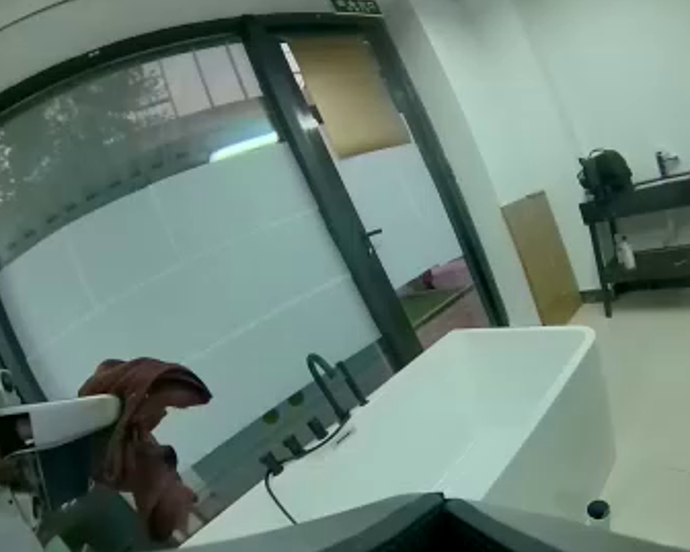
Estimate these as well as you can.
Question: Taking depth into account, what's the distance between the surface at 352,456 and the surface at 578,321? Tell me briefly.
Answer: approx 1.86 meters

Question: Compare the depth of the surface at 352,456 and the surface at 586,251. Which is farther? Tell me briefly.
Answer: Probably the surface at 586,251.

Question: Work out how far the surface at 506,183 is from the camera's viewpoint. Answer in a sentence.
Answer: It's 1.83 meters away.

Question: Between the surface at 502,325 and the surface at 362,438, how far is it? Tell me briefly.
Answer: Close to 1.53 meters.

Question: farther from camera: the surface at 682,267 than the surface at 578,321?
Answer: no

